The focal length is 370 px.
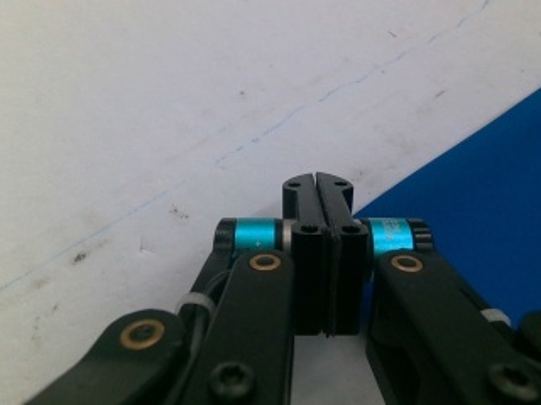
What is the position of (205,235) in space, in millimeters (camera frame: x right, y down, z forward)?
(-20, 10, 117)

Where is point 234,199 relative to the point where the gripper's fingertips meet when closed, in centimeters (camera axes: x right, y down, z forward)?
(-2.6, -0.3, 1.1)

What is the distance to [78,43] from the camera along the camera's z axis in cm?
16.3

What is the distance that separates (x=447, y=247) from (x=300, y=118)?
0.226ft

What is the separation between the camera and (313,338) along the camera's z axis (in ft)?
0.320

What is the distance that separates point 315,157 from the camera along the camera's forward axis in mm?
131

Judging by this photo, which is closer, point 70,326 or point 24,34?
point 70,326

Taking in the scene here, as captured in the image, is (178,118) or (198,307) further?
(178,118)

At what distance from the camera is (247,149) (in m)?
0.133

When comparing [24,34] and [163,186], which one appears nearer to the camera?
[163,186]

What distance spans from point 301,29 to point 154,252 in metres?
0.119

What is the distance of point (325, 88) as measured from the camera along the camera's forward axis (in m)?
0.147

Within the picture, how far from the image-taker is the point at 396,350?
0.071m

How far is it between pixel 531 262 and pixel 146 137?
13.4 centimetres

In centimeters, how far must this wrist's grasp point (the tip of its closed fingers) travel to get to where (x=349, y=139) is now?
3.8

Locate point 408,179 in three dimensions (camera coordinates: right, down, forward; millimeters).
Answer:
(47, -8, 124)

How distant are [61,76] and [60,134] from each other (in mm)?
31

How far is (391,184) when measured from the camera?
12.4 centimetres

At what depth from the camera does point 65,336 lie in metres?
0.102

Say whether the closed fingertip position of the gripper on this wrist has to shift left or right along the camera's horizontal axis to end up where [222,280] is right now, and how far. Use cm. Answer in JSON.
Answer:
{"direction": "left", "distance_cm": 2.3}

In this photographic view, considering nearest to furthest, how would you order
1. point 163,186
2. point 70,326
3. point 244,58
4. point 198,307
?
point 198,307 < point 70,326 < point 163,186 < point 244,58

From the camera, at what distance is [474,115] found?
0.140m

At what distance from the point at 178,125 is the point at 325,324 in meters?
0.092

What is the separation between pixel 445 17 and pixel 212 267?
0.544ft

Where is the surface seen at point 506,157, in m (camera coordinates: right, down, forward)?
(0.081, -0.015, 0.122)

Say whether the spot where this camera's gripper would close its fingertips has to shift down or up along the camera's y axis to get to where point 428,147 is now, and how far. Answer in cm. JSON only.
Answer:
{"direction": "up", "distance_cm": 2.2}

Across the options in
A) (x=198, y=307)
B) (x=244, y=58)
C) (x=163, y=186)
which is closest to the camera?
(x=198, y=307)
